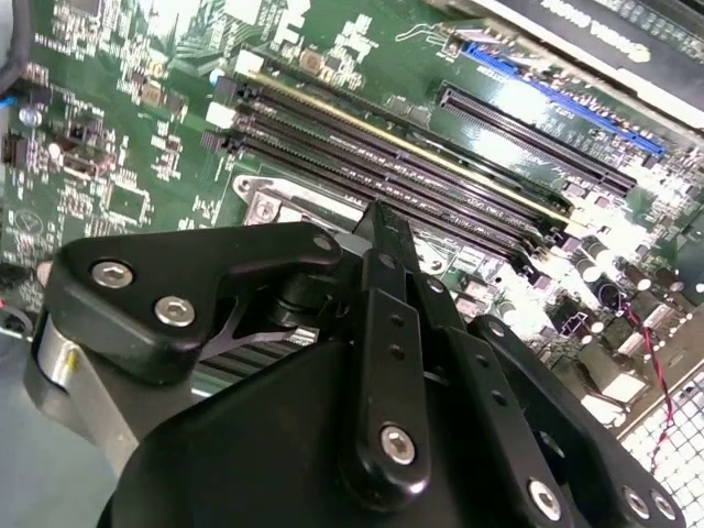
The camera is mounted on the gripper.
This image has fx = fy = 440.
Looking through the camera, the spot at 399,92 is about 17.0 cm away.
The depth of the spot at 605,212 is 19.5 cm.
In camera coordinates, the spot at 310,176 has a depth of 18.2 cm.
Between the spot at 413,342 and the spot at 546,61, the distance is 7.3 cm.
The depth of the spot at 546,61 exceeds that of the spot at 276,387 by 2.8 cm.
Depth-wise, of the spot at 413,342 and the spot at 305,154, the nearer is the spot at 413,342.
